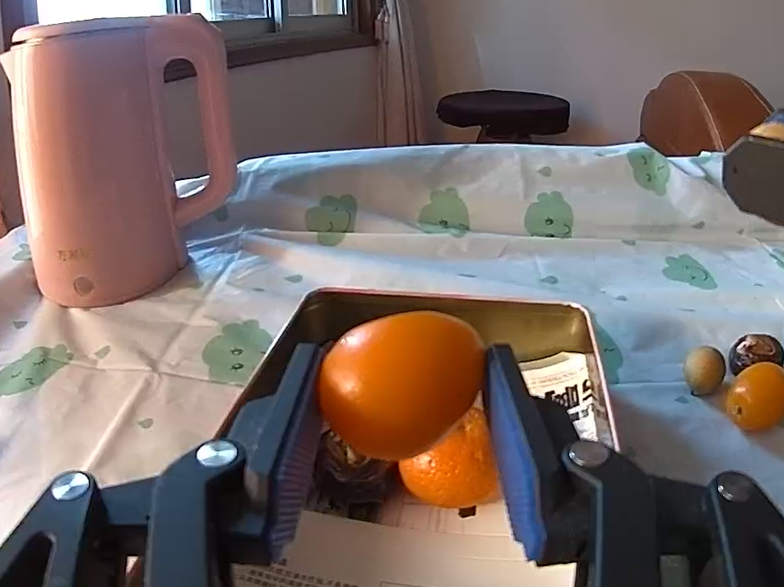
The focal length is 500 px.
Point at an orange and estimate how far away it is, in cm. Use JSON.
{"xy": [396, 382], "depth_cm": 9.9}
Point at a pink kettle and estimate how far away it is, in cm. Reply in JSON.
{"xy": [104, 212], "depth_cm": 32.4}
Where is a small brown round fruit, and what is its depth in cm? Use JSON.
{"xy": [702, 367], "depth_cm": 22.9}
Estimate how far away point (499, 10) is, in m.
2.35
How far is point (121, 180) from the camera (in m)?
0.33
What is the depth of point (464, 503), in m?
0.17
